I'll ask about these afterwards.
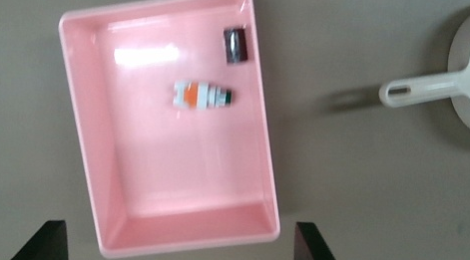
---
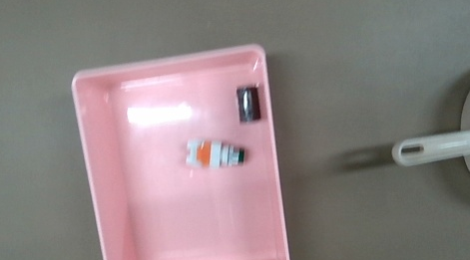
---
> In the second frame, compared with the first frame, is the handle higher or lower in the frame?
Lower.
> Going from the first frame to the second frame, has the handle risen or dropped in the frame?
Dropped.
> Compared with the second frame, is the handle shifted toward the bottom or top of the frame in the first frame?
Top.
